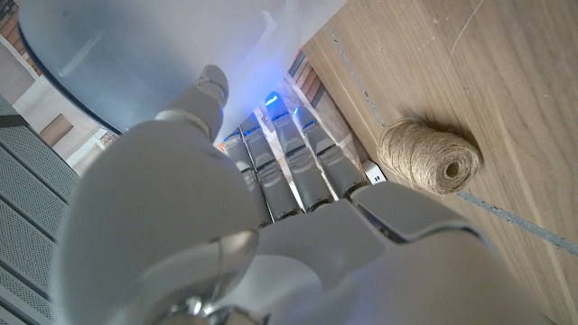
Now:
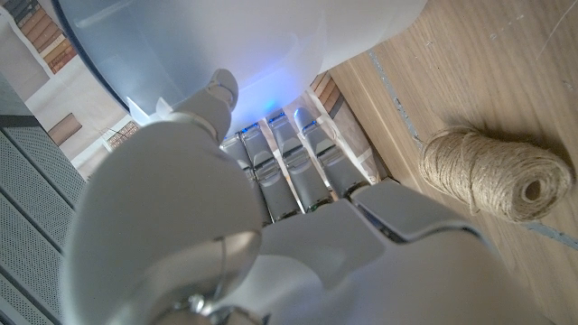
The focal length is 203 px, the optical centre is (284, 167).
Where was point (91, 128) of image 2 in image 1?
[83, 128]
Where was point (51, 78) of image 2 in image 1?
[36, 80]
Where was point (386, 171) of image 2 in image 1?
[366, 155]
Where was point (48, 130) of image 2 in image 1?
[39, 132]
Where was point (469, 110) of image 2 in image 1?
[414, 105]
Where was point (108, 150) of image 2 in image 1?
[102, 148]
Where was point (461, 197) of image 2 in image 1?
[407, 177]
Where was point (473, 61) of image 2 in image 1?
[411, 67]
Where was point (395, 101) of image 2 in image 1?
[363, 93]
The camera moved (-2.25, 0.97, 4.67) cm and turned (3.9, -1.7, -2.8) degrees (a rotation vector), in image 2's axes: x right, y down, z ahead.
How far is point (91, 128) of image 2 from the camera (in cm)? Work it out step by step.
In image 1: (83, 128)
Lens distortion: small
Corrected for the turn = (83, 128) rotated by (-3.9, 1.7, 2.8) degrees = (99, 134)
Disparity in x = 99 − 91 = 8 px, too small to triangulate
Estimated depth ≈ 63.5 cm
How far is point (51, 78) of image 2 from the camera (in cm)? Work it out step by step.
In image 1: (36, 80)
Lens distortion: small, but non-square pixels can throw off triangulation
Estimated depth ≈ 61.9 cm
